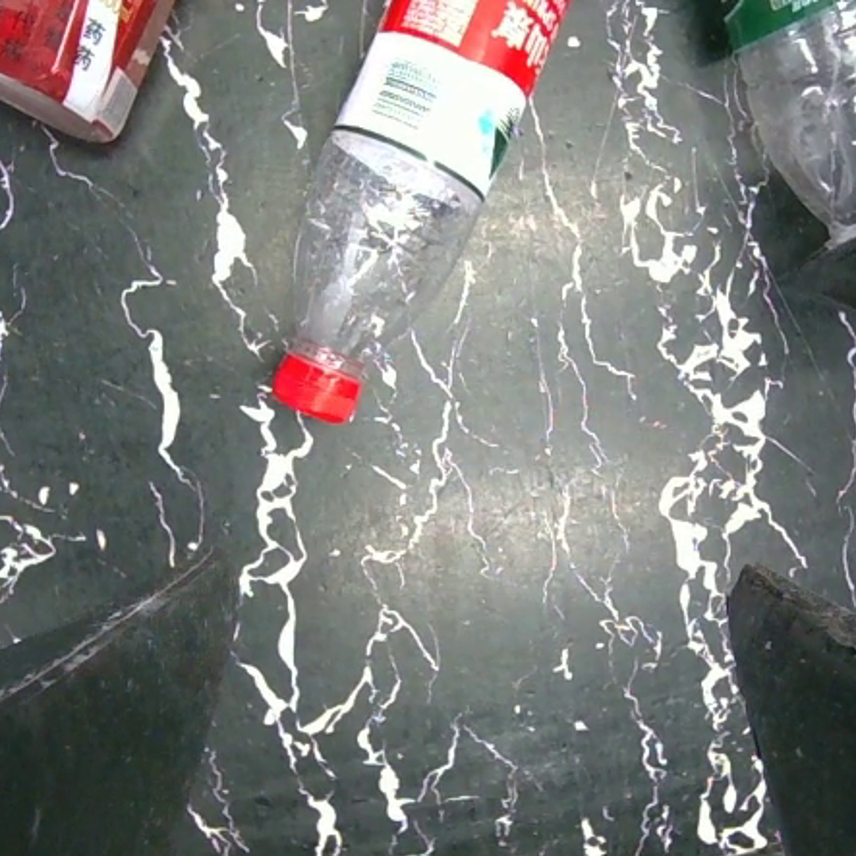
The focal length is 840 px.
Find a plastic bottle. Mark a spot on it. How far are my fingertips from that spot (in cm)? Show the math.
Where the fingertips would meet: at (478, 577), depth ≈ 14.9 cm
Plastic bottle: at (422, 134), depth ≈ 28.8 cm
Forward = object depth − fingertip depth = 28.8 − 14.9 = 13.9 cm
Right of the fingertips ≈ -2.1 cm
Down from the fingertips ≈ -13.5 cm
Straight-line distance = √(forward² + right² + down²) = √(13.9² + (-2.1)² + (-13.5)²) = 19.5 cm
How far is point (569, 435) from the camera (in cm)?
38.7
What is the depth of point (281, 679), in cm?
37.9
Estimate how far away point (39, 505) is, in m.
0.344
